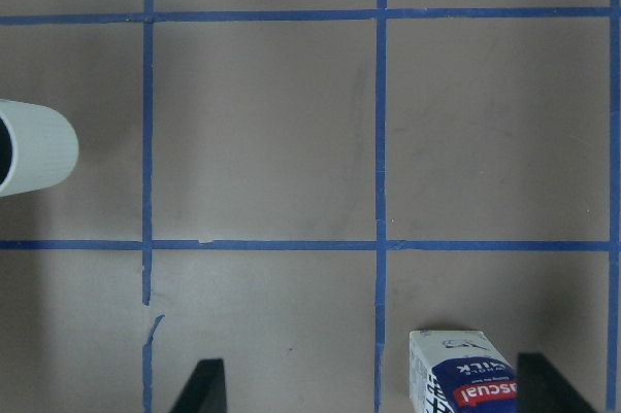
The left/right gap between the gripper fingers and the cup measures 26.3 centimetres to the left.
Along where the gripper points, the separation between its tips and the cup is 25.3 centimetres.
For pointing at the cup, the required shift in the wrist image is up.
